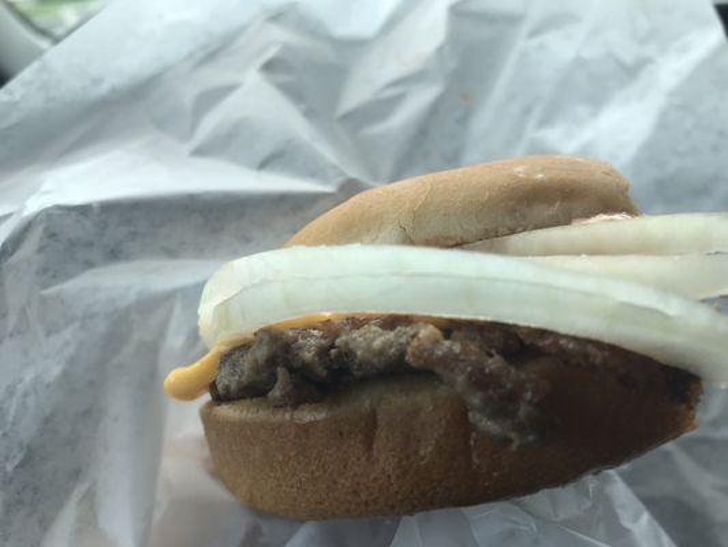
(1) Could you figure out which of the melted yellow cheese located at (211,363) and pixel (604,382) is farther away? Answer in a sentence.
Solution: When the melted yellow cheese located at (211,363) and pixel (604,382) are compared by camera distance, the farther is the melted yellow cheese located at (211,363).
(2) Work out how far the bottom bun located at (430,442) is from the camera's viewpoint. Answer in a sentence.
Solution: The depth of the bottom bun located at (430,442) is 9.6 inches.
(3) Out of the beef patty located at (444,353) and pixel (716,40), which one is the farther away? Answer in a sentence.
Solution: Checking the beef patty located at (444,353) against pixel (716,40), the farther from the camera turns out to be pixel (716,40).
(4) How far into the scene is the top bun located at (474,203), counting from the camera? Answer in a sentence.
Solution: The camera's distance to the top bun located at (474,203) comes out to 10.3 inches.
